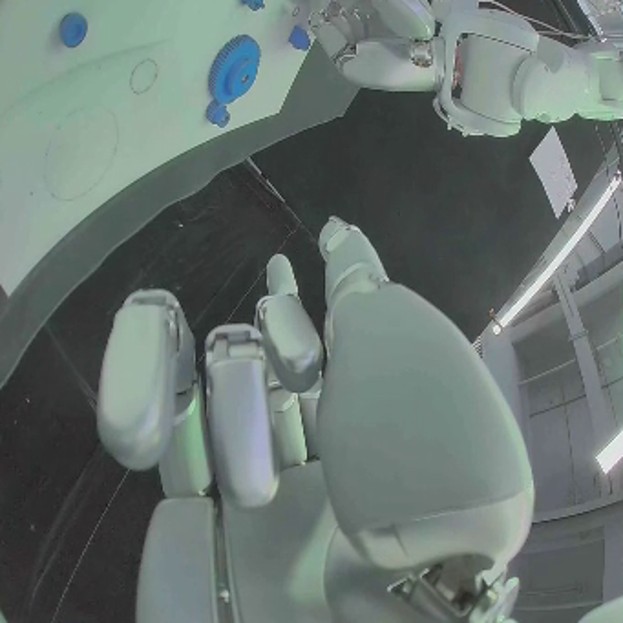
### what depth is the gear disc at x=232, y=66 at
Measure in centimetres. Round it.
19 cm.

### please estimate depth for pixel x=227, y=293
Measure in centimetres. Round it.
Maybe 84 cm.

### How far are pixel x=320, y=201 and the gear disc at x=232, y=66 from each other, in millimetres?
Estimated: 837 mm.

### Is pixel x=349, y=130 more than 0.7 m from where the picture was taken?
yes

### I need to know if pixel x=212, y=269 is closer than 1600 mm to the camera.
yes

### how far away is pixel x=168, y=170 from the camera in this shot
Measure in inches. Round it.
Somewhere near 9 in.

